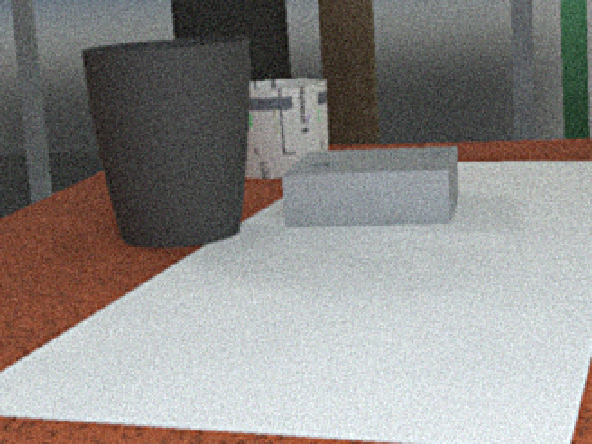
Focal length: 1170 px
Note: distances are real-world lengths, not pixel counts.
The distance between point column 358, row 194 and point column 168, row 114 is 13 cm.
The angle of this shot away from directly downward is 78°.
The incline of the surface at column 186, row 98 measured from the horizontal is 86°.
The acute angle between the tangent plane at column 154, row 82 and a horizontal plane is 87°.
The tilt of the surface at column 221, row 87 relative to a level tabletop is 86°.
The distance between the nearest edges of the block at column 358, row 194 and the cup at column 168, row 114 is 2 cm.
